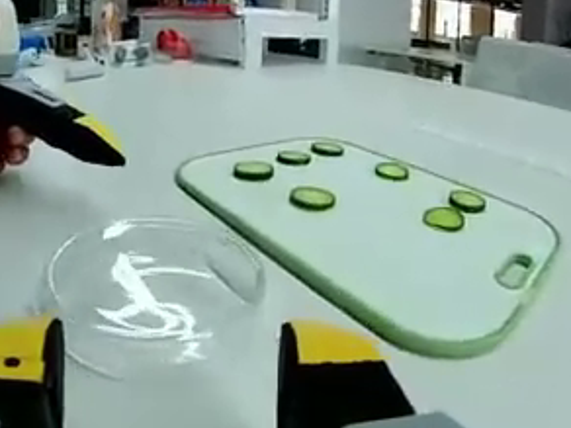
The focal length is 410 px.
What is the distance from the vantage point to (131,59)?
1026 millimetres

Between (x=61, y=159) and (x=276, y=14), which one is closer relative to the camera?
(x=61, y=159)

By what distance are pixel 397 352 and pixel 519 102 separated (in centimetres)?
94.5

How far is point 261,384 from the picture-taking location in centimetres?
15.6

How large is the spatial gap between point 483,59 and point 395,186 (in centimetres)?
98.8

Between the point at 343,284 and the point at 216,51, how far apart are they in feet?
3.503

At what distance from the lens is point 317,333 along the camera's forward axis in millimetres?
108

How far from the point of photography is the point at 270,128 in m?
0.497

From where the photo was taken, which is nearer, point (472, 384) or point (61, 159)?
point (472, 384)

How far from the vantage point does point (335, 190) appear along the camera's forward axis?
324 mm

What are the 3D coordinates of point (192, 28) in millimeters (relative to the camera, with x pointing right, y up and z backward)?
(-275, 576, -1164)

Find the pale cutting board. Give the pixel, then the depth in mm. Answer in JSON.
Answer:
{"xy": [386, 241], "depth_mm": 260}

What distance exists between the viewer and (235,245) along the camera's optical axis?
0.824 ft

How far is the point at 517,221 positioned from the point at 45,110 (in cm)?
36.6

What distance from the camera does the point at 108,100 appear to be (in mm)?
587

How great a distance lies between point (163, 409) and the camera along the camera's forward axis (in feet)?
0.452

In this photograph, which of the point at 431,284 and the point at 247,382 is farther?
the point at 431,284

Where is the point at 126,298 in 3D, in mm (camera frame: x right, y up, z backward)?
(-76, -44, -191)
